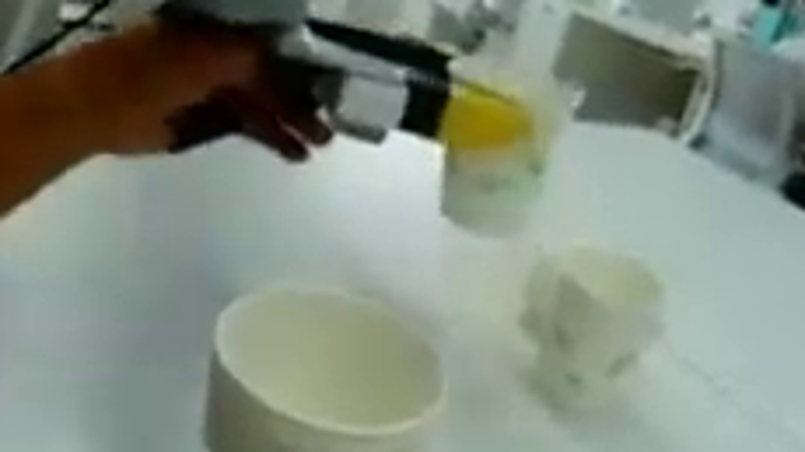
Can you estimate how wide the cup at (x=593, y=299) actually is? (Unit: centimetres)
8.4 cm
